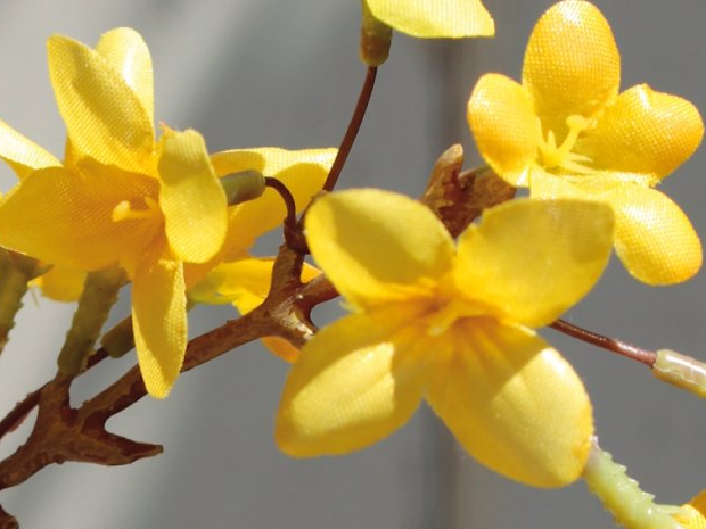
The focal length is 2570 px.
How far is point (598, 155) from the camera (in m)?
0.304
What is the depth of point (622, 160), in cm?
30.4
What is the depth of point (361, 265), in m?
0.272
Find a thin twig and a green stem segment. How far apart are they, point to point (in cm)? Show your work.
Thin twig: pixel (352, 127), depth ~ 30.1 cm
Green stem segment: pixel (89, 320), depth ~ 31.5 cm
Gap in the image plane ~ 3.8 cm
Depth gap = 31.5 - 30.1 = 1.4 cm
Straight-line distance = sqrt(gap in the image plane**2 + depth gap**2) = sqrt(3.8**2 + 1.4**2) = 4.0 cm
